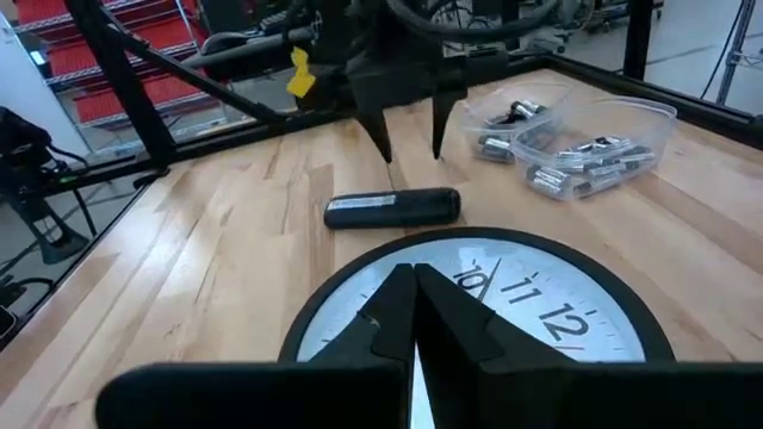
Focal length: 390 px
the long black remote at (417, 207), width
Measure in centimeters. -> 3.6 cm
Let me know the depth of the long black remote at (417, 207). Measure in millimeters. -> Looks like 366 mm.
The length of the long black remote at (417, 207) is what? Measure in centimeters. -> My estimate is 13.8 cm.
